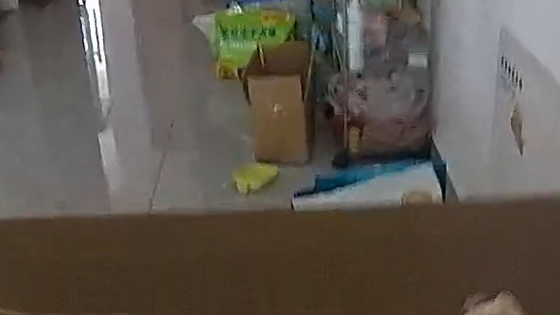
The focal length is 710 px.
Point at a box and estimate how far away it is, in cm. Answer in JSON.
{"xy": [276, 78], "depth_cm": 198.8}
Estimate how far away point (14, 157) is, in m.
2.330
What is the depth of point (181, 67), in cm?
292.4
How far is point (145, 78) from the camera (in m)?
2.867
